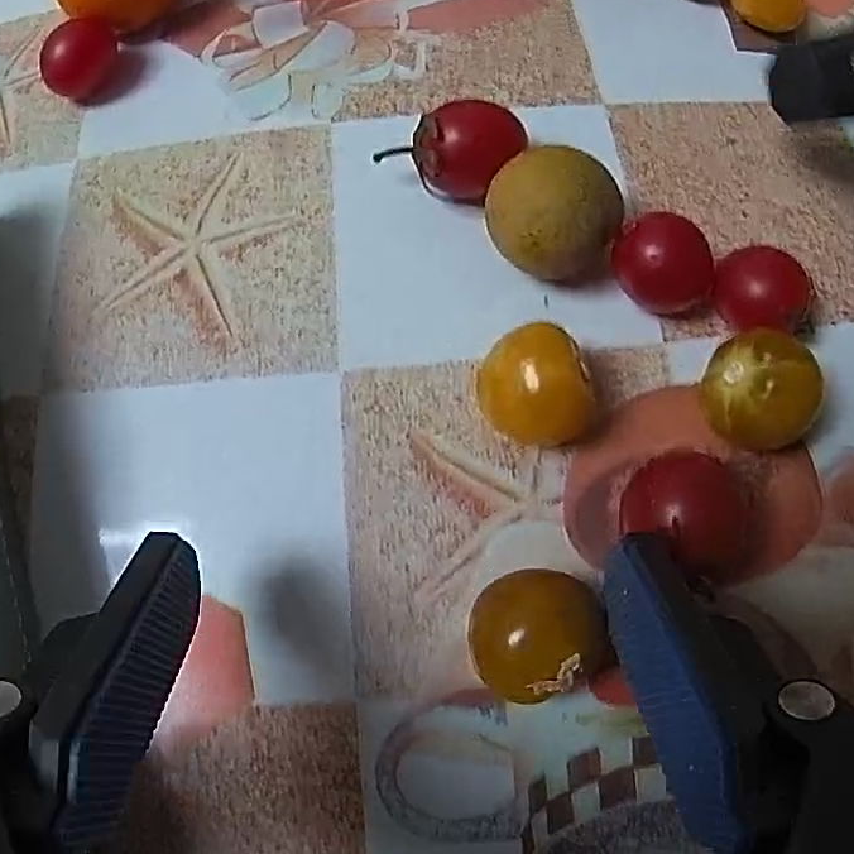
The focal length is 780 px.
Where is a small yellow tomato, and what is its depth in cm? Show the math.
Location: (536, 388)
Opposite edges: (508, 333), (559, 444)
Size in pixels = √((559 − 508)² + (444 − 333)²) = 122 px
Actual size ≈ 2.2 cm
Distance = focal length × actual size ÷ size in pixels = 780 × 2.2 ÷ 122 = 14.1 cm
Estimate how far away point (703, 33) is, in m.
0.188
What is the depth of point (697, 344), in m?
0.152
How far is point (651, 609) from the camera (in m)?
0.097
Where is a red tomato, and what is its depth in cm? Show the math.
Location: (662, 263)
Opposite edges: (646, 214), (678, 312)
Size in pixels = √((678 − 646)² + (312 − 214)²) = 103 px
Actual size ≈ 2.0 cm
Distance = focal length × actual size ÷ size in pixels = 780 × 2.0 ÷ 103 = 15.1 cm
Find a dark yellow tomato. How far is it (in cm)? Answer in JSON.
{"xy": [536, 623], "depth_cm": 11.3}
